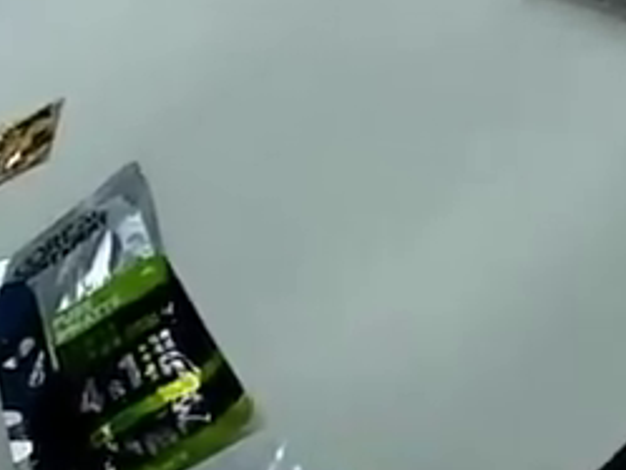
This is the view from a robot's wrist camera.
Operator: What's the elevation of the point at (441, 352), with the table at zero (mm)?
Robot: 0 mm
